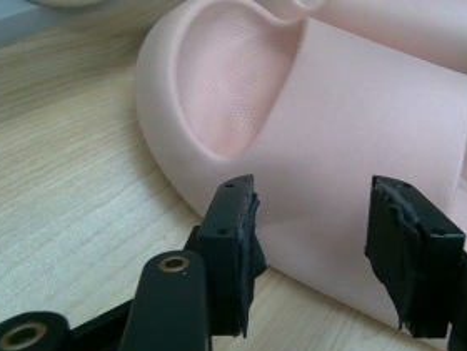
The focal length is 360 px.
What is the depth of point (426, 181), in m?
0.146
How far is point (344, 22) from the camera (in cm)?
18.4
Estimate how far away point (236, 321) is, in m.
0.079
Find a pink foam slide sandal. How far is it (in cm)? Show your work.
Position in the image: (281, 74)
Edges: (309, 284), (394, 50)
Size in pixels = √((394 - 309)² + (284 - 50)²) = 249 px
Real size ≈ 11.6 cm
Depth = focal length · real size / size in pixels = 360 · 11.6 / 249 = 16.8 cm
